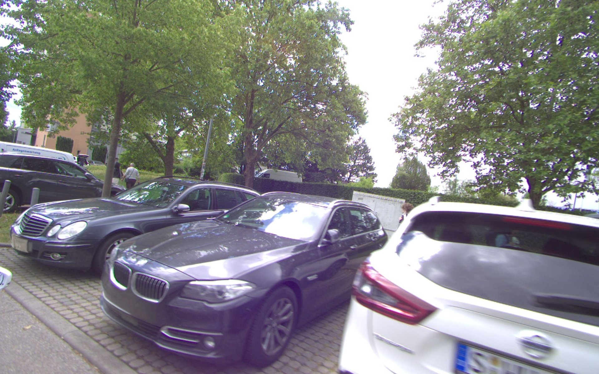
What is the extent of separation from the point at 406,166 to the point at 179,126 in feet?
92.5

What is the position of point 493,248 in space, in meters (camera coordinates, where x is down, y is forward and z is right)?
(0.25, 1.53, 0.95)

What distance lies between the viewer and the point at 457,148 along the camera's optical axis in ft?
51.2

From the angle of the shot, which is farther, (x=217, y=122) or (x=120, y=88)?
(x=217, y=122)

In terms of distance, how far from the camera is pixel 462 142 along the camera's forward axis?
1543 centimetres

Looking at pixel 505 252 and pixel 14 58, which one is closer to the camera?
pixel 505 252

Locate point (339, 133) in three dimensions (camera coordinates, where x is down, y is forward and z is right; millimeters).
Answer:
(-3125, 16240, 2063)

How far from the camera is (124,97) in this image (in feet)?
25.6

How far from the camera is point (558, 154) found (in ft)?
32.0

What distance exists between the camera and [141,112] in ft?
29.3

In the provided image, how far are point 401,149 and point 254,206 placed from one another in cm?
1439

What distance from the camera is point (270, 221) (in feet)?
16.5

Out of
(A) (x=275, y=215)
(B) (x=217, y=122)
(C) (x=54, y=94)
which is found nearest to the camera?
(A) (x=275, y=215)

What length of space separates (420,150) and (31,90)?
86.5 ft

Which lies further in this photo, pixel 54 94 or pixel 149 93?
pixel 54 94

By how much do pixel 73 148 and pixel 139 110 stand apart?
5173cm

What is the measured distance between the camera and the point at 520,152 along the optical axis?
1089 centimetres

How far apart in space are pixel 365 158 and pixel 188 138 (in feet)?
92.3

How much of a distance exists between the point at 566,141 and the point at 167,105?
1167 centimetres

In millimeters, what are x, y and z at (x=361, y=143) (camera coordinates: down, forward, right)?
(-8335, 51574, 10179)

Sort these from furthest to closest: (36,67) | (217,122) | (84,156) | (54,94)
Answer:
(84,156) > (217,122) > (54,94) > (36,67)

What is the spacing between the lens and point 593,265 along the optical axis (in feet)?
4.78

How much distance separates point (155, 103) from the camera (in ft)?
22.6
